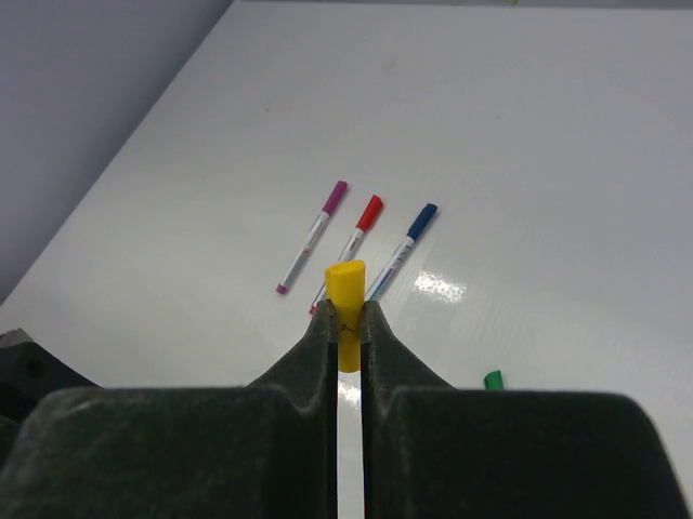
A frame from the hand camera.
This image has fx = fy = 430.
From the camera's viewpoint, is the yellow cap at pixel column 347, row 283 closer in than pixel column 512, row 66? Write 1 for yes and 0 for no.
1

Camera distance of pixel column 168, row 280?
Roughly 50.5 cm from the viewpoint.

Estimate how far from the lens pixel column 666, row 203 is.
Somewhere near 35.7 cm.

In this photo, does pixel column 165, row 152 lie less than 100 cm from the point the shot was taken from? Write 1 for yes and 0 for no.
1

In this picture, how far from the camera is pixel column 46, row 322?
54.6 cm from the camera.

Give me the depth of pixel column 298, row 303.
That's 43.3 cm.

